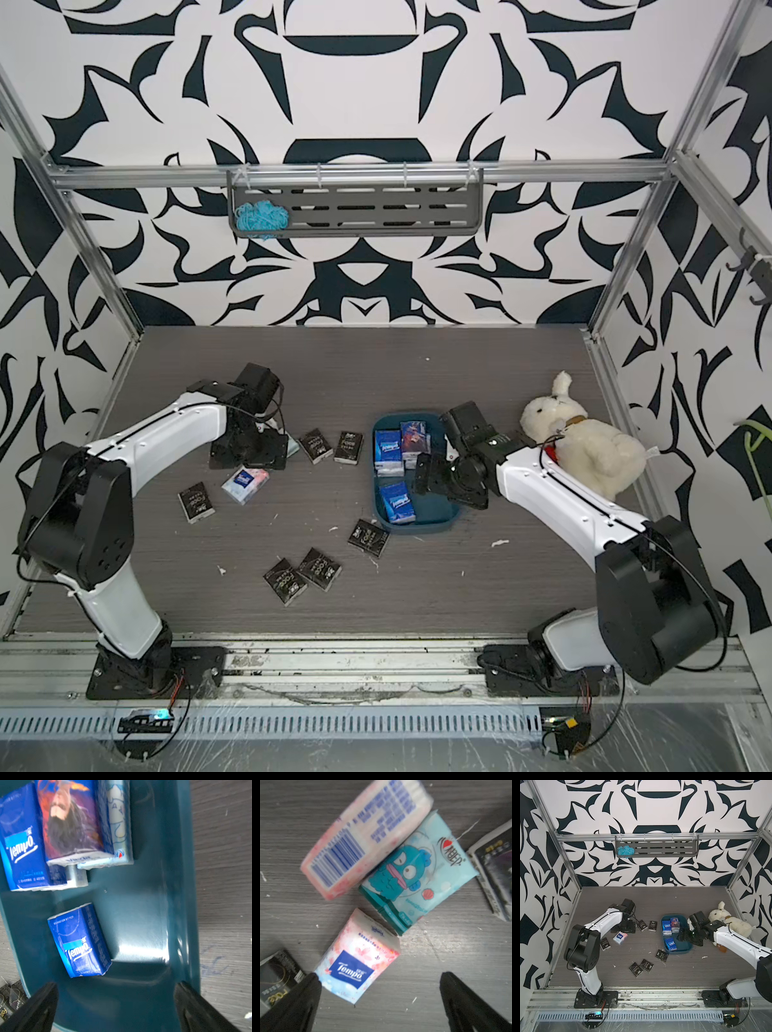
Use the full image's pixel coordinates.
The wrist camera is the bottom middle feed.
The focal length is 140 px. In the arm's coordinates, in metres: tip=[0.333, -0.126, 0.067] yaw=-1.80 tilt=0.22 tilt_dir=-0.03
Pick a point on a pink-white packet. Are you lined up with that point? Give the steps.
Pink-white packet: at (358, 965)
Going straight down, the gripper lands at: (378, 956)
Gap right in the image ~ -0.018 m
Gap up in the image ~ -0.008 m
Image right, in the arm's axes = (cos(yaw), sin(yaw)) = (cos(-1.80), sin(-1.80)) = (-0.227, -0.974)
Image up, in the arm's axes = (-sin(yaw), cos(yaw)) = (0.974, -0.227)
Move = gap right * image right + gap up * image up = -0.018 * (-0.227, -0.974) + (-0.008) * (0.974, -0.227) = (-0.004, 0.019) m
New position = tip + move = (0.333, -0.126) + (-0.004, 0.019) = (0.329, -0.107) m
Length of the move = sqrt((-0.004)**2 + 0.019**2) = 0.019 m
Lined up (within 0.02 m)? 0.019 < 0.02, so yes
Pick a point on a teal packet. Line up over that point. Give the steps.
Teal packet: at (412, 873)
Going straight down, the gripper lands at: (378, 956)
Gap right in the image ~ 0.025 m
Gap up in the image ~ 0.066 m
Image right, in the arm's axes = (cos(yaw), sin(yaw)) = (cos(-1.80), sin(-1.80)) = (-0.227, -0.974)
Image up, in the arm's axes = (-sin(yaw), cos(yaw)) = (0.974, -0.227)
Move = gap right * image right + gap up * image up = 0.025 * (-0.227, -0.974) + 0.066 * (0.974, -0.227) = (0.059, -0.039) m
New position = tip + move = (0.333, -0.126) + (0.059, -0.039) = (0.392, -0.165) m
Length of the move = sqrt(0.059**2 + (-0.039)**2) = 0.071 m
Lined up before the move (within 0.02 m)? 0.071 >= 0.02, so no
